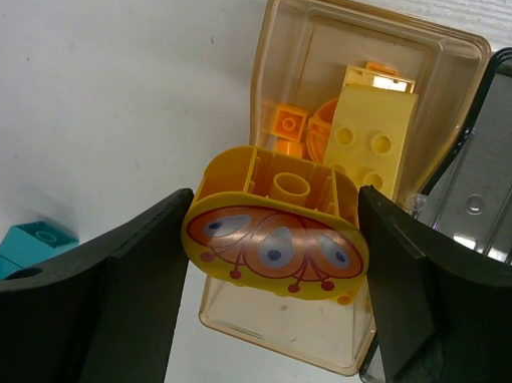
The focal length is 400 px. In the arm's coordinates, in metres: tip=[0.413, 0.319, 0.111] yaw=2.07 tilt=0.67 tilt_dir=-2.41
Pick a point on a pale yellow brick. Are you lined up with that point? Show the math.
Pale yellow brick: at (373, 137)
Where the gripper would land if lowered vertically: (277, 196)
Error right in the image ≈ 0.036 m
Error up in the image ≈ 0.018 m
Image right, in the arm's axes = (cos(yaw), sin(yaw)) = (cos(2.07), sin(2.07)) = (-0.479, 0.878)
Image up, in the arm's axes = (-sin(yaw), cos(yaw)) = (-0.878, -0.479)
Move = error right × image right + error up × image up = 0.036 × (-0.479, 0.878) + 0.018 × (-0.878, -0.479) = (-0.033, 0.023) m
New position = tip + move = (0.413, 0.319) + (-0.033, 0.023) = (0.380, 0.342) m
Distance to move = √((-0.033)² + 0.023²) = 0.040 m
Lined up (within 0.02 m)? 0.040 ≥ 0.02, so no
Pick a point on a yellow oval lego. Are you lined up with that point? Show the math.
Yellow oval lego: at (269, 251)
Where the gripper would land if lowered vertically: (277, 196)
Error right in the image ≈ 0.005 m (measured in the arm's xy plane; from this camera angle, the point appears left of the landing spot)
Error up in the image ≈ -0.006 m
Image right, in the arm's axes = (cos(yaw), sin(yaw)) = (cos(2.07), sin(2.07)) = (-0.479, 0.878)
Image up, in the arm's axes = (-sin(yaw), cos(yaw)) = (-0.878, -0.479)
Move = error right × image right + error up × image up = 0.005 × (-0.479, 0.878) + (-0.006) × (-0.878, -0.479) = (0.003, 0.007) m
New position = tip + move = (0.413, 0.319) + (0.003, 0.007) = (0.416, 0.326) m
Distance to move = √(0.003² + 0.007²) = 0.008 m
Lined up (within 0.02 m)? 0.008 < 0.02, so yes
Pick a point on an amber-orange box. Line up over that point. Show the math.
Amber-orange box: at (269, 32)
Where the gripper would land if lowered vertically: (277, 196)
Error right in the image ≈ -0.004 m
Error up in the image ≈ 0.059 m
Image right, in the arm's axes = (cos(yaw), sin(yaw)) = (cos(2.07), sin(2.07)) = (-0.479, 0.878)
Image up, in the arm's axes = (-sin(yaw), cos(yaw)) = (-0.878, -0.479)
Move = error right × image right + error up × image up = -0.004 × (-0.479, 0.878) + 0.059 × (-0.878, -0.479) = (-0.050, -0.032) m
New position = tip + move = (0.413, 0.319) + (-0.050, -0.032) = (0.363, 0.287) m
Distance to move = √((-0.050)² + (-0.032)²) = 0.059 m
Lined up to begin with (within 0.02 m)? 0.059 ≥ 0.02, so no
